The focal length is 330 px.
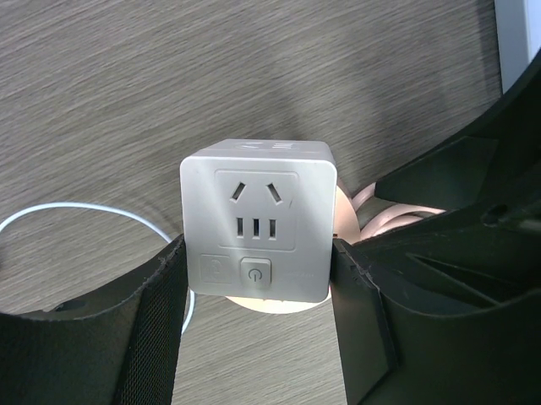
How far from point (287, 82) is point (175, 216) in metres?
0.120

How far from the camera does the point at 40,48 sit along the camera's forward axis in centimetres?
21.6

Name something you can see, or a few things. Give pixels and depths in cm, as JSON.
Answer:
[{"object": "white cube plug", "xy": [258, 203], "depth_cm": 12.5}]

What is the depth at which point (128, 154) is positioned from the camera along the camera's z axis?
0.227 m

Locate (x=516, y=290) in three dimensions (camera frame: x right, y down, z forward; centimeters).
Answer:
(9.6, 3.4, 12.8)

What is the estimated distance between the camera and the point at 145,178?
0.229 m

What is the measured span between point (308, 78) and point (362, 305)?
6.65 inches

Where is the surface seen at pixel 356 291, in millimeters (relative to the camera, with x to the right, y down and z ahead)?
(28, 28, 107)

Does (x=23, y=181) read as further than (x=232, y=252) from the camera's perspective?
Yes

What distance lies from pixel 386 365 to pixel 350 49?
0.666ft

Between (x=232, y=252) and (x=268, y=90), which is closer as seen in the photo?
(x=232, y=252)

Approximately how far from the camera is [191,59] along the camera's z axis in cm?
22.0

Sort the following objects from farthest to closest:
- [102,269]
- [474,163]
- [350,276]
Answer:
[102,269] → [474,163] → [350,276]

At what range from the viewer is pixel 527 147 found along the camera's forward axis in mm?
163

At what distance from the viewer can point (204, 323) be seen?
0.244 metres

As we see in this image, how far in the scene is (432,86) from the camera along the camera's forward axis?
22.6 cm

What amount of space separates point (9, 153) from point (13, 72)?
5.3cm

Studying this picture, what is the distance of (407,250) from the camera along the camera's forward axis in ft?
0.485
